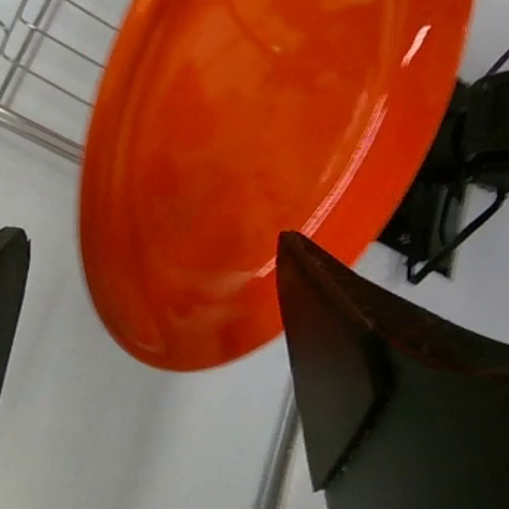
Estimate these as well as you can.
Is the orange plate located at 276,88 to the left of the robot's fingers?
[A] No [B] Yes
A

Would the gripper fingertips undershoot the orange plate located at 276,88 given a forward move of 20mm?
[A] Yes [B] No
A

